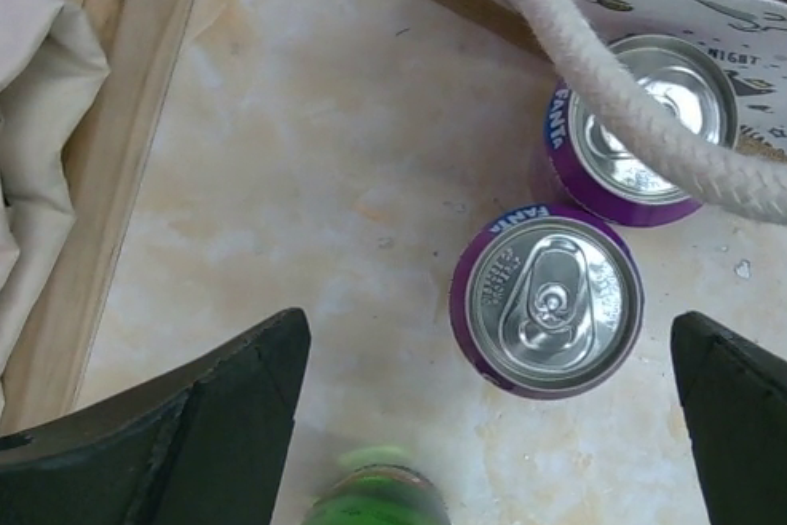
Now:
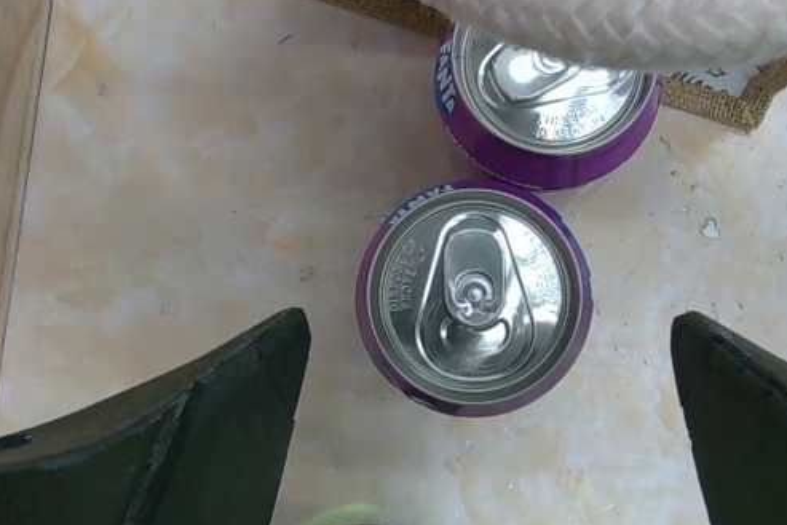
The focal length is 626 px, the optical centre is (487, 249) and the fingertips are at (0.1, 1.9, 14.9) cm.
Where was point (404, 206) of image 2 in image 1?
[504, 218]
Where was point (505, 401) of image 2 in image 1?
[556, 391]
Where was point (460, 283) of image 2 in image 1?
[542, 291]
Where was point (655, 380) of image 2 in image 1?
[668, 391]
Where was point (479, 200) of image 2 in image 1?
[569, 227]
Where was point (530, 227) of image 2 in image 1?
[606, 256]
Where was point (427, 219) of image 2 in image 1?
[524, 234]
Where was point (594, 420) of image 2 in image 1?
[609, 414]
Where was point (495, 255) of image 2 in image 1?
[574, 274]
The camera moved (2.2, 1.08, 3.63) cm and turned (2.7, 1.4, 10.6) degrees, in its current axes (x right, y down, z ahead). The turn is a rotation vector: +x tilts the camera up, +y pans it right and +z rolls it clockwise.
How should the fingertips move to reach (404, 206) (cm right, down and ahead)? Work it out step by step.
Same point in image 1: (504, 218)
Lens distortion: small
With the camera's turn undone = (504, 218) rotated by (-2.7, -1.4, -10.6) degrees = (486, 246)
Disparity in x = 486 - 404 = 82 px
Pixels from centre = 486 - 487 = -1 px
Depth = (focal length * move right - pixels from centre * move ahead) / disparity = (626 * 2.2 - (-1) * 3.63) / 82 = (1377.2 - (-3.63)) / 82 = 1380.83 / 82 = 16.8 cm
Right of the camera = (x - centre x) * depth / focal length = (404 - 487) * 16.8 / 626 = -2.2 cm
Down from the camera = (y - centre y) * depth / focal length = (206 - 249) * 16.8 / 626 = -1.2 cm
From the fingertips = (right, down, depth) - fingertips = (-2.2, -1.2, 16.8) - (0.1, 1.9, 14.9) = (-2.3, -3.1, 1.9) cm
Would the fingertips close on that exact spot? no
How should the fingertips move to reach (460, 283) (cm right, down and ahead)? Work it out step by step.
Same point in image 1: (542, 291)
Lens distortion: small
With the camera's turn undone = (542, 291) rotated by (-2.7, -1.4, -10.6) degrees = (536, 311)
Disparity in x = 536 - 460 = 76 px
Pixels from centre = 536 - 487 = 49 px
Depth = (focal length * move right - pixels from centre * move ahead) / disparity = (626 * 2.2 - 49 * 3.63) / 76 = (1377.2 - 177.87) / 76 = 1199.33 / 76 = 15.8 cm
Right of the camera = (x - centre x) * depth / focal length = (460 - 487) * 15.8 / 626 = -0.7 cm
Down from the camera = (y - centre y) * depth / focal length = (283 - 249) * 15.8 / 626 = 0.9 cm
From the fingertips = (right, down, depth) - fingertips = (-0.7, 0.9, 15.8) - (0.1, 1.9, 14.9) = (-0.8, -1.0, 0.9) cm
Would the fingertips close on that exact spot? maybe
